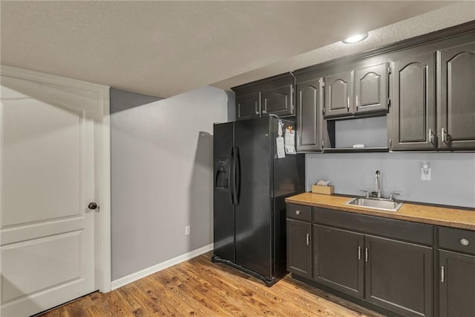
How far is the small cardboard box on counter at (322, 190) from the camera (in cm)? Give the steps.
Opposite edges: (311, 189), (334, 190)
Physical size ≈ 27.8 cm
Size in the image = √((334 − 311)² + (190 − 189)²) = 23 px
Focal length ≈ 240 px
Depth = focal length × physical size ÷ size in the image = 240 × 27.8 ÷ 23 = 290.1 cm
